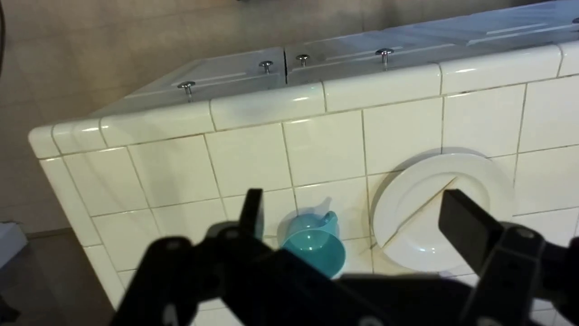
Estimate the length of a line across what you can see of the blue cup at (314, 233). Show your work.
Physical span ≈ 9.4 cm
Opposite edges: (292, 219), (345, 253)
Span in the image = √((345 - 292)² + (253 - 219)²) = 63 px
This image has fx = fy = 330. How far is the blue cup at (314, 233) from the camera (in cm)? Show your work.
Depth = focal length · physical span / span in the image = 330 · 9.4 / 63 = 49.2 cm
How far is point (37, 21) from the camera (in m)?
1.289
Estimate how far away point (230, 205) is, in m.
0.514
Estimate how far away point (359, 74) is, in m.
0.454
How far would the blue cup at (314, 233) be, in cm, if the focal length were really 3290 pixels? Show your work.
Depth = focal length · physical span / span in the image = 3290 · 9.4 / 63 = 490.9 cm
